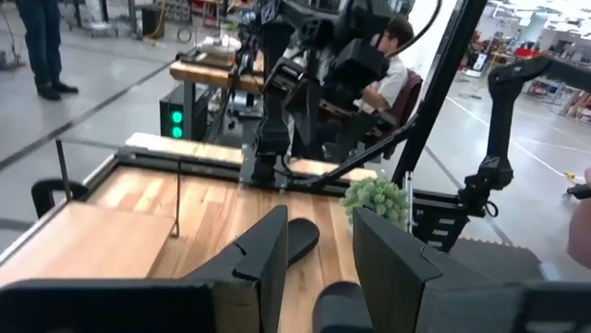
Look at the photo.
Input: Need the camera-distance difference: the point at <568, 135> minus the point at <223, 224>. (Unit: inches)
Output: It's 182.7 in farther away.
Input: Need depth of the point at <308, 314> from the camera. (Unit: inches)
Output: The point at <308, 314> sits about 19.9 in away.
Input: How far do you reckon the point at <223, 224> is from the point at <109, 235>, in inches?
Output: Close to 8.6 in.
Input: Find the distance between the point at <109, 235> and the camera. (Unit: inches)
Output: Roughly 20.0 in from the viewpoint.
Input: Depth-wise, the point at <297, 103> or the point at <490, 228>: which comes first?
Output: The point at <297, 103> is closer.
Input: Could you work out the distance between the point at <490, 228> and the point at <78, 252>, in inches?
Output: Roughly 108.7 in in a straight line.
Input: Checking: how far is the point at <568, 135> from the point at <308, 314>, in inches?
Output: I get 269.9 in.
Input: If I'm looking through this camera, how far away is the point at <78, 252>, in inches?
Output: Approximately 18.4 in.
